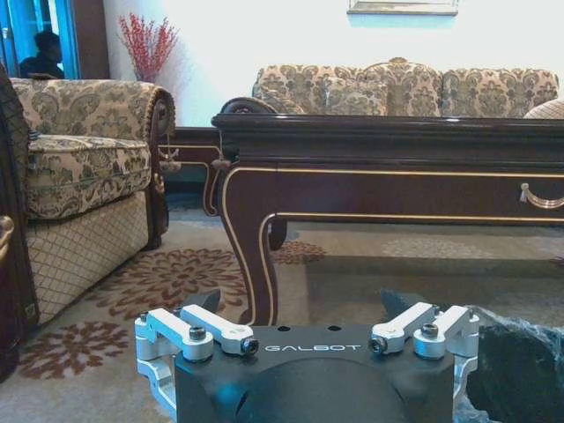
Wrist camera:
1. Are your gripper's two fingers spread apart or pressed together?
Spread apart
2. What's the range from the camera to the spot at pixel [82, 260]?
0.92 meters.
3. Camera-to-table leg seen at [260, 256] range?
0.75 meters.
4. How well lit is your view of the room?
Fairly bright, with shadow under the table
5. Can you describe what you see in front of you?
I see a living room with patterned, ornate seating and a dark wooden table with gold trim, with my gripper at the bottom of the view.
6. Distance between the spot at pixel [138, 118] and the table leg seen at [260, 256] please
0.83 meters.
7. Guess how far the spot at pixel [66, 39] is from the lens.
2.23 meters.
